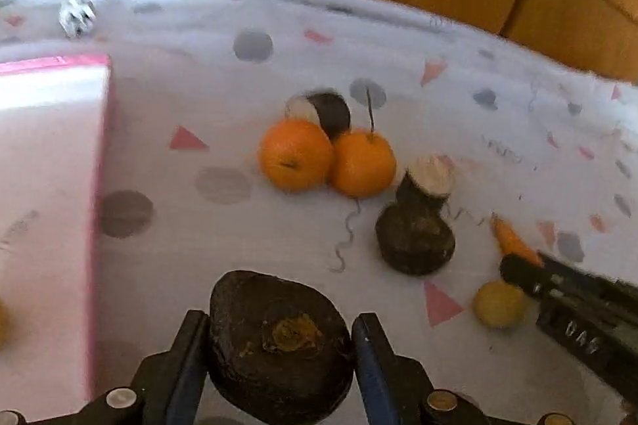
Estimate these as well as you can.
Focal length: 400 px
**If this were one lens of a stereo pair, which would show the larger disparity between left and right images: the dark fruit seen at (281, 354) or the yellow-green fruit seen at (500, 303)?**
the dark fruit

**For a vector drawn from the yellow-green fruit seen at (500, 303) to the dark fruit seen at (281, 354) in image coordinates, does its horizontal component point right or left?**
left

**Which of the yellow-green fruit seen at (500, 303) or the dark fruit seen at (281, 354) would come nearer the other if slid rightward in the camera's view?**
the dark fruit

